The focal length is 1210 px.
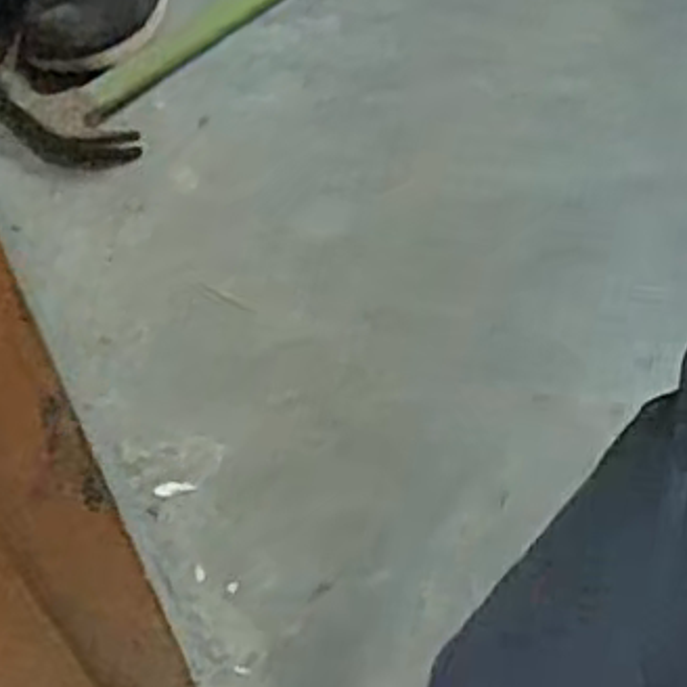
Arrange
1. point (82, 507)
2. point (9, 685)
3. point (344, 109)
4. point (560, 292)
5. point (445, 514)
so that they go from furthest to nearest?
point (344, 109), point (560, 292), point (445, 514), point (9, 685), point (82, 507)

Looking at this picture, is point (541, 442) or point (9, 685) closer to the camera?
point (9, 685)

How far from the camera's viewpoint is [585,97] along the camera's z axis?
3.290 feet

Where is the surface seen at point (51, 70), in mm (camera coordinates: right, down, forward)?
(-238, -223, 992)

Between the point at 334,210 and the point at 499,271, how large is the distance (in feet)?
0.45

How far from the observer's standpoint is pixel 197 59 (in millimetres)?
1018

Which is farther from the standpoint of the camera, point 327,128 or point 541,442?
point 327,128

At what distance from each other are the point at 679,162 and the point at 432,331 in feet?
0.86

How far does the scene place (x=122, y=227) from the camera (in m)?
0.94

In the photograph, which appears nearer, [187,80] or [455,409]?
[455,409]

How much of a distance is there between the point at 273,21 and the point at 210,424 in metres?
0.40

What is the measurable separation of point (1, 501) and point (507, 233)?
613mm

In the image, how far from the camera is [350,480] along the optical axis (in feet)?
2.67

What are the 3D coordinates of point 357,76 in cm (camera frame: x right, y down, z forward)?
(1.2, -22.5, 101.0)

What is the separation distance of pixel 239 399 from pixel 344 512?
116 mm

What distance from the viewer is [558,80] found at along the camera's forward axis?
3.320ft

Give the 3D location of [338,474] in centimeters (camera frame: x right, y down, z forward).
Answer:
(-0.3, 8.8, 81.5)

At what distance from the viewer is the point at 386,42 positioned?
1039 millimetres

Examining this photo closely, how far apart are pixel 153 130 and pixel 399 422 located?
32.9 centimetres

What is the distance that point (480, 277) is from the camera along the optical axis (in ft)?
2.98

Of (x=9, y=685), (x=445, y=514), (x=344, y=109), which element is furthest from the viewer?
(x=344, y=109)

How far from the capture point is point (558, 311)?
0.89 m

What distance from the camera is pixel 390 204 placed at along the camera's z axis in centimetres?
94.3
